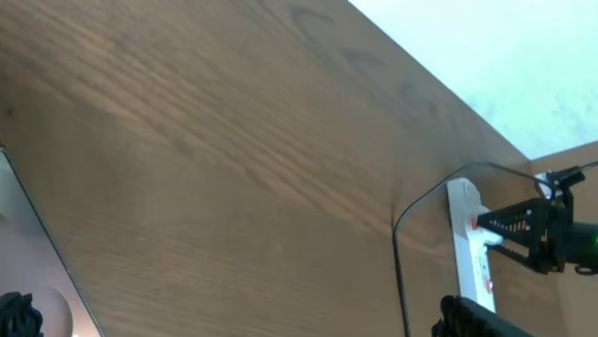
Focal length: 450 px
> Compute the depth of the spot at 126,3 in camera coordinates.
It's roughly 37.6 centimeters from the lens.
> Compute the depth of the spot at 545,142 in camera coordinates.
It's roughly 108.0 centimeters from the lens.
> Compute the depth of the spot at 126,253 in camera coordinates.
It's roughly 31.6 centimeters from the lens.
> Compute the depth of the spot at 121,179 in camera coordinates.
It's roughly 32.8 centimeters from the lens.
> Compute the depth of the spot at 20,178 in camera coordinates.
It's roughly 27.4 centimeters from the lens.
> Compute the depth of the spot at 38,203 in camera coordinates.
It's roughly 27.8 centimeters from the lens.
